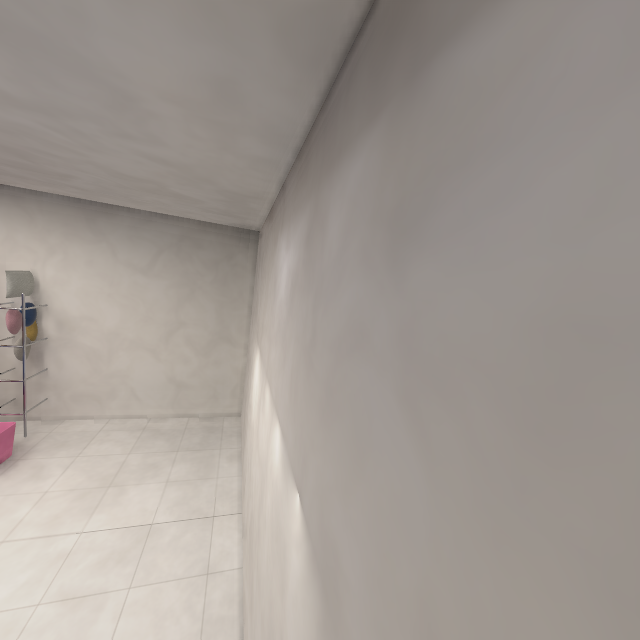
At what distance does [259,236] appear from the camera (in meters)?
3.806

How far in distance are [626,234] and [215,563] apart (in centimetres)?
289.9

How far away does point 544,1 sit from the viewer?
0.749 ft

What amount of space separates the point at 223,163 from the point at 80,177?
1.678 metres

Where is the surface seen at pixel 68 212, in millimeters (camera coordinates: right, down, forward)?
(-3010, -1286, 3225)

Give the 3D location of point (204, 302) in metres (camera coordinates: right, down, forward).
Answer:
(-1.637, -0.248, 3.820)

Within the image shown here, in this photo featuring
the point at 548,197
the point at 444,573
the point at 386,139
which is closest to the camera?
the point at 548,197

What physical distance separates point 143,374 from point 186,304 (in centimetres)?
114.3

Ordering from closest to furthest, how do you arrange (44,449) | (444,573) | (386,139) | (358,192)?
(444,573) → (386,139) → (358,192) → (44,449)

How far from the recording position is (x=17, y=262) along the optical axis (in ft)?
10.399

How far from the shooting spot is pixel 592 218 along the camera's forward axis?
0.602 ft

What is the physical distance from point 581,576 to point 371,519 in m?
0.292

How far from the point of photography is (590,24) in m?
0.195

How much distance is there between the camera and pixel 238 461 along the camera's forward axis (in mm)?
3238

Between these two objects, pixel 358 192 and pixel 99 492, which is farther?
pixel 99 492

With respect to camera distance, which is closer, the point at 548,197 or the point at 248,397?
the point at 548,197

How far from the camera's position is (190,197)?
8.142ft

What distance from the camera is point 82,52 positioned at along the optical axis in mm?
852

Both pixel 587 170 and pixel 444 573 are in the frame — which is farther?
pixel 444 573

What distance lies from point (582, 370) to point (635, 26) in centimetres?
22.2

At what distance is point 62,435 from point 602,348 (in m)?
4.743

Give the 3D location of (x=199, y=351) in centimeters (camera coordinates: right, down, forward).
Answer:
(-174.9, 45.7, 391.1)

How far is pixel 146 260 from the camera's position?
11.596 ft
